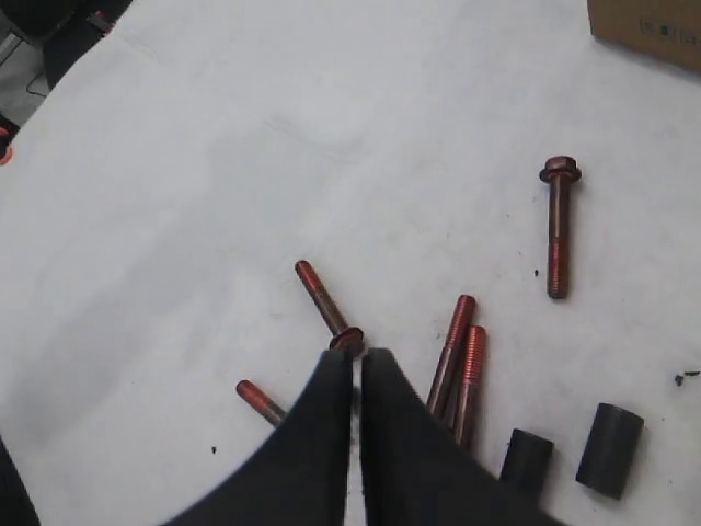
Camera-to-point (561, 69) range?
Around 12.3 inches

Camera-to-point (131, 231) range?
Around 16.5 inches

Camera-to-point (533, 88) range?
Around 12.4 inches

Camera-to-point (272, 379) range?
Around 12.3 inches

